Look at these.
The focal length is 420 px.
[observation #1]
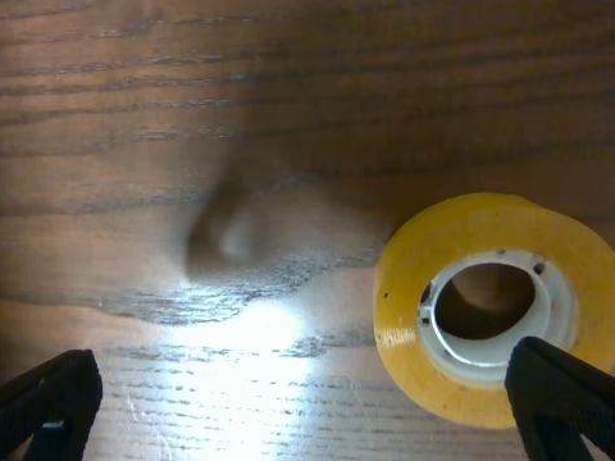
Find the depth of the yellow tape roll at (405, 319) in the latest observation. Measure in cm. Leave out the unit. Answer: 9.9
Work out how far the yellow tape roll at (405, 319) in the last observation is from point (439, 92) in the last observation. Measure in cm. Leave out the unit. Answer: 5.6
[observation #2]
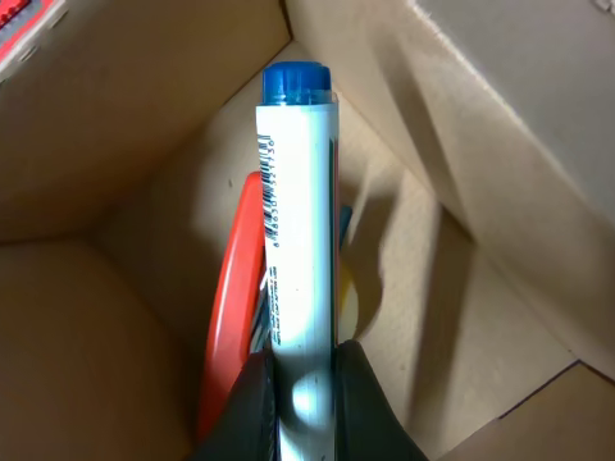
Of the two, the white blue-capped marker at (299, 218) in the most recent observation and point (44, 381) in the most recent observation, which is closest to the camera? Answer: white blue-capped marker at (299, 218) in the most recent observation
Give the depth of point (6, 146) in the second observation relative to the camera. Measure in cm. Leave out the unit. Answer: 10.6
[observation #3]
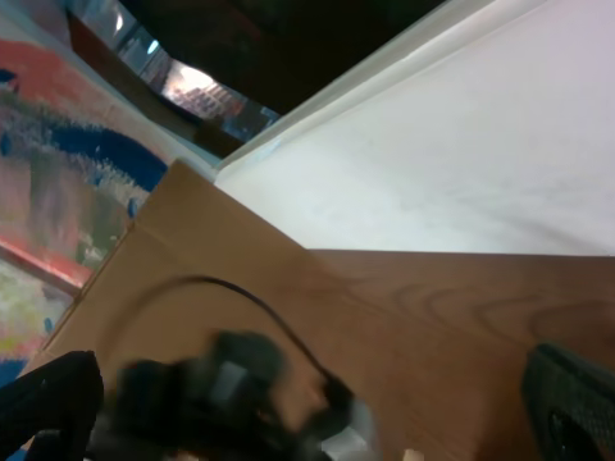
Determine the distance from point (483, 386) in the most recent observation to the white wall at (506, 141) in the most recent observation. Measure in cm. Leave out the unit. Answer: 33.1
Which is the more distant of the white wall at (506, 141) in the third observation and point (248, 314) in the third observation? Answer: point (248, 314) in the third observation
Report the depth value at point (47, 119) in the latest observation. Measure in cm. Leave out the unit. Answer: 103.0
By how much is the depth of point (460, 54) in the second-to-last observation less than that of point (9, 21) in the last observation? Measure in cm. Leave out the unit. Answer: 91.4
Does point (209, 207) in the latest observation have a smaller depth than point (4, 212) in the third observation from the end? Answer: No.
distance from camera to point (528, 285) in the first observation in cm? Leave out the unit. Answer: 11.1
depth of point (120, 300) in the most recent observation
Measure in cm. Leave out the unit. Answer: 109.5
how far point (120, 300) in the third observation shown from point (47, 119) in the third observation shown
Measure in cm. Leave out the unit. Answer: 49.8
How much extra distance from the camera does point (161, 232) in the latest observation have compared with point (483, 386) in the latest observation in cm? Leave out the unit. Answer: 57.4
